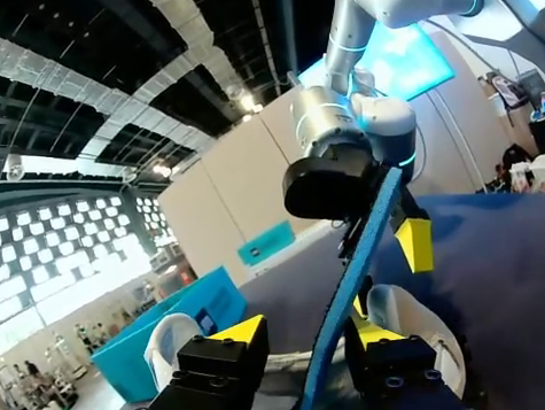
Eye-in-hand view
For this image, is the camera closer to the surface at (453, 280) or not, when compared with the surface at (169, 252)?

yes

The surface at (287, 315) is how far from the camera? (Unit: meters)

0.45 metres

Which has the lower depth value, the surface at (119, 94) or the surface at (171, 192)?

the surface at (171, 192)

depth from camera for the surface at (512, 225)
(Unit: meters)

0.22 metres

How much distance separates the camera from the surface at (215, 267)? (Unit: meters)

2.58 metres

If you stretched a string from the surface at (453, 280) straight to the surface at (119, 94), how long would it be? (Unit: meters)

6.43 metres

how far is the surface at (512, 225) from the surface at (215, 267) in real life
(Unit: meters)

2.64 metres

